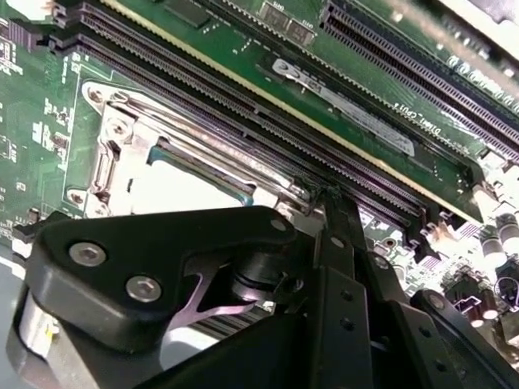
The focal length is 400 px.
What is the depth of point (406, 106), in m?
0.129
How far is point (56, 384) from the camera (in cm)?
8.0
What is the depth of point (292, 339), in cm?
8.2
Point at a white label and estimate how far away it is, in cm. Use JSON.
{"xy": [371, 124], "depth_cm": 11.6}
